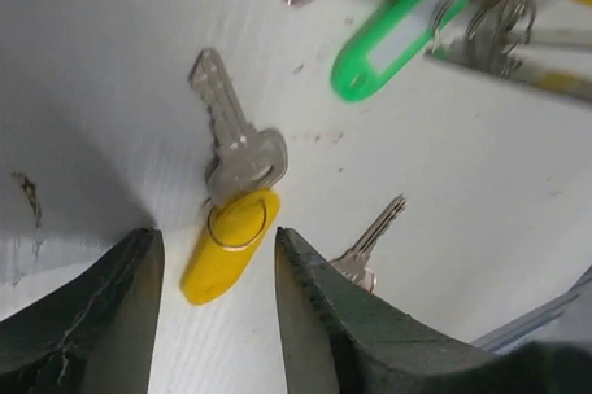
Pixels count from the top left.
> How far forward, along the gripper's axis, is the yellow-tagged key located at x=238, y=224 from the tips of the jaws (centimetres)?
0.5
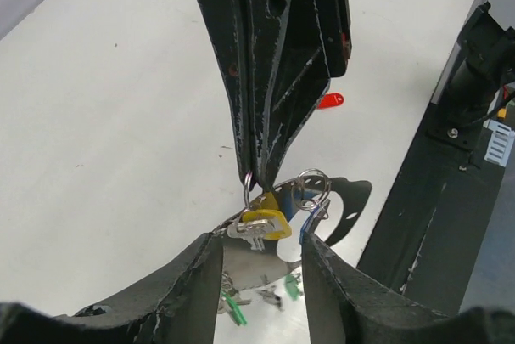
> How far forward, along the gripper's axis, is the yellow plastic-headed key located at x=263, y=213 from the tips of the jaws (centimetres)?
3.1
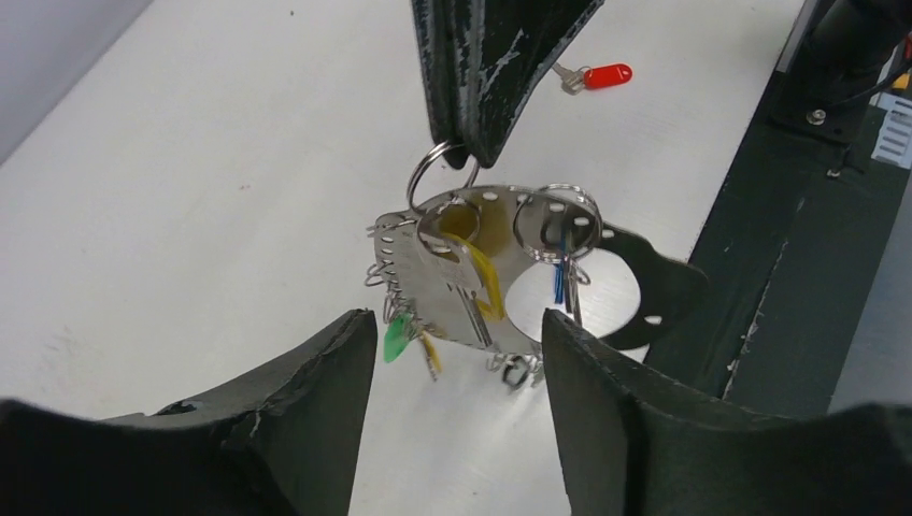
> How far forward, along the gripper's axis, is the red key from the tips of the jaws (centimetres)?
34.3
